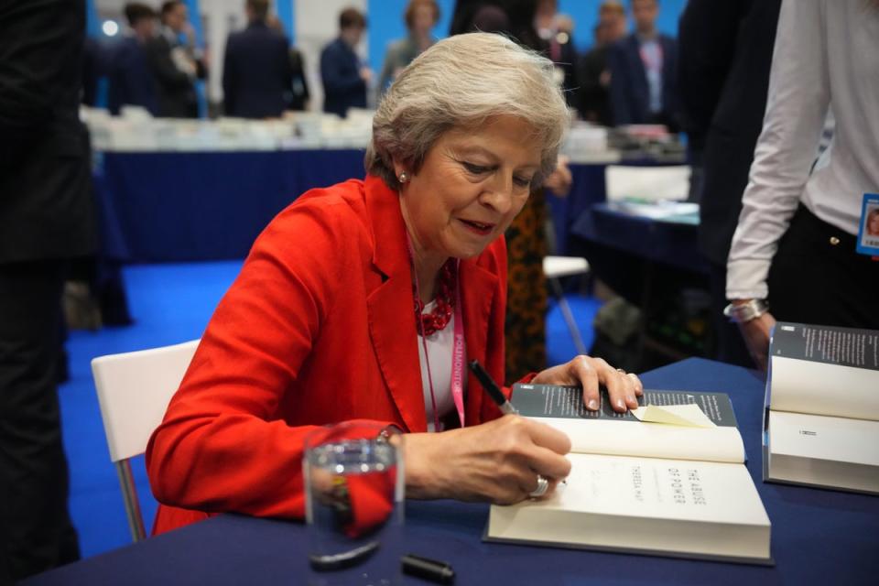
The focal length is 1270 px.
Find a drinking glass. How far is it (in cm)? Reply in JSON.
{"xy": [353, 496], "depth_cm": 91.8}
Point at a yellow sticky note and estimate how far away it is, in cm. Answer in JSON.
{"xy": [674, 415], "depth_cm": 120.4}
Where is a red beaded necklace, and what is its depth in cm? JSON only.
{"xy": [441, 301], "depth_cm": 146.5}
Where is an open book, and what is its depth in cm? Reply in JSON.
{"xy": [643, 481], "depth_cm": 108.8}
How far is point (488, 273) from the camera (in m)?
1.50
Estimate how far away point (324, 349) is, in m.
1.28
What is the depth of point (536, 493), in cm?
106.9
